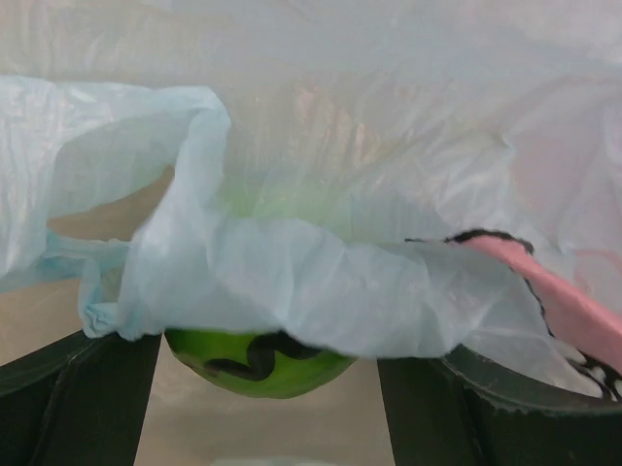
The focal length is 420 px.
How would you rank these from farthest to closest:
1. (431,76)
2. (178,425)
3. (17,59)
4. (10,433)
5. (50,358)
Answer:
(431,76) > (178,425) > (17,59) > (50,358) > (10,433)

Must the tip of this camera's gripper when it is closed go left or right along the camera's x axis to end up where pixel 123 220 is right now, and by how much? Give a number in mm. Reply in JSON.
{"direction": "left", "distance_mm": 64}

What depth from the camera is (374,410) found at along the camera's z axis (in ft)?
0.65

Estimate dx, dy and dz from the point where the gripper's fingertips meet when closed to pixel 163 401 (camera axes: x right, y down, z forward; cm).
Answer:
(-5.1, 5.0, 3.5)

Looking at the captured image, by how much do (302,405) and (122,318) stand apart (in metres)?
0.12

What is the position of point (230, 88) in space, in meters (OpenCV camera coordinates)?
(-0.036, -0.064, 0.183)

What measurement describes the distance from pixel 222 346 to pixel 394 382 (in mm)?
49

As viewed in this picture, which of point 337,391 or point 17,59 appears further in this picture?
point 337,391

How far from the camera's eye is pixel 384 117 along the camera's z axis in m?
0.21

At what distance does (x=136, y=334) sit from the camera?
0.11 meters

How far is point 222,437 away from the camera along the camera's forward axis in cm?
18.8

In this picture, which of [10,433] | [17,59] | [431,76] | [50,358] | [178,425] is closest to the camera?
[10,433]

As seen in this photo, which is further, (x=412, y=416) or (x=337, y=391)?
(x=337, y=391)

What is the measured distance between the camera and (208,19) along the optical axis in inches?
6.88

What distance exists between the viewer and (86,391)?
8.5 centimetres

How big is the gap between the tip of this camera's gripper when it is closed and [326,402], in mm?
75

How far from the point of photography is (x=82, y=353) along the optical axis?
0.09 meters

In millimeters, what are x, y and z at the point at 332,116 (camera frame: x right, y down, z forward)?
(10, -55, 200)

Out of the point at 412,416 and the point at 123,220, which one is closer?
the point at 412,416

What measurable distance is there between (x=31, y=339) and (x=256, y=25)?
0.539 feet

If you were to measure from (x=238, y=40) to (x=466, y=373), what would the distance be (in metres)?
0.16

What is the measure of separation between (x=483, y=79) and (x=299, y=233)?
0.549 feet

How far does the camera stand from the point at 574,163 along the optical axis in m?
0.23

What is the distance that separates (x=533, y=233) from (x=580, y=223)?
32 mm

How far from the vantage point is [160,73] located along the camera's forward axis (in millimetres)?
169

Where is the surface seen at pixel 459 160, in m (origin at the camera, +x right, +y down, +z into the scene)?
(0.075, -0.037, 0.217)

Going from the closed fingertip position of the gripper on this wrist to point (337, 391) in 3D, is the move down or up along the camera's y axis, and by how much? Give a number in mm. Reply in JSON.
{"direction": "down", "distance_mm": 49}
